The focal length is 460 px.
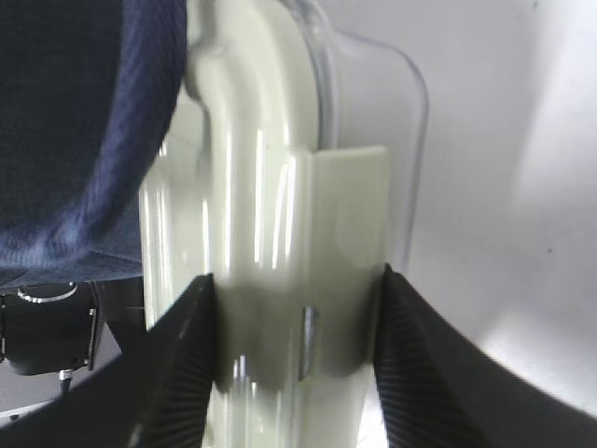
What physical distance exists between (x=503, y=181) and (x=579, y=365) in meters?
0.05

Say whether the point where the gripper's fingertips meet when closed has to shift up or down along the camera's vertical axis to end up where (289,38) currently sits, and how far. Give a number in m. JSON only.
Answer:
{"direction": "up", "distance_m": 0.057}

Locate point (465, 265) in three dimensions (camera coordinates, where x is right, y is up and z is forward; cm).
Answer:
(4.8, -1.7, 13.4)

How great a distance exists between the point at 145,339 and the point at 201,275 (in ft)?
0.10

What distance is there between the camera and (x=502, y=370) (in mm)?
75

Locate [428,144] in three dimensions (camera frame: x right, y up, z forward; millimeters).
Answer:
(40, 20, 143)

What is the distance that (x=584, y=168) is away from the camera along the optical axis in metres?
0.10

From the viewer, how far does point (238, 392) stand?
10.5cm

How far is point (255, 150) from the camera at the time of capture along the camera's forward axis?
0.09m

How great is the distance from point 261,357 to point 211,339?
0.039 ft

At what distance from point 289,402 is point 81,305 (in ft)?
1.65

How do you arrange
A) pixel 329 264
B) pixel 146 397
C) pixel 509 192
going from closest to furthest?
1. pixel 146 397
2. pixel 329 264
3. pixel 509 192

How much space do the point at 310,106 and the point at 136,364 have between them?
2.11 inches

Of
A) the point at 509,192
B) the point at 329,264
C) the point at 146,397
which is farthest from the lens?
the point at 509,192

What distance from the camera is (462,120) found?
0.13m

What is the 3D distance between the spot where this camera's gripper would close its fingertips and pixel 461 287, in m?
0.05

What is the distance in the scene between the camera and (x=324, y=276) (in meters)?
0.09

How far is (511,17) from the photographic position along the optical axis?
0.387 feet

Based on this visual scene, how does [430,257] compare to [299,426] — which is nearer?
[299,426]

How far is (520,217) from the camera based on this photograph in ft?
0.39

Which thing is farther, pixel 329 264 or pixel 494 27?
pixel 494 27

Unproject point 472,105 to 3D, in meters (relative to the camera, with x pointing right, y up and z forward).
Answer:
(0.048, 0.029, 0.129)

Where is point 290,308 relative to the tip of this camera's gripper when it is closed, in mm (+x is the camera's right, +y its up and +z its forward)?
(-1, 5, -31)

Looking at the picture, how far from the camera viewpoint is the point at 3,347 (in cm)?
49.8

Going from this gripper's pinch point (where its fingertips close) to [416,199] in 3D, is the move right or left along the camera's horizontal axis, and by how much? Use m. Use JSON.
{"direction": "right", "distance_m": 0.039}

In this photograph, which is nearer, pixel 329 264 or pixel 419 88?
pixel 329 264

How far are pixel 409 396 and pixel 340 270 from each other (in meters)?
0.03
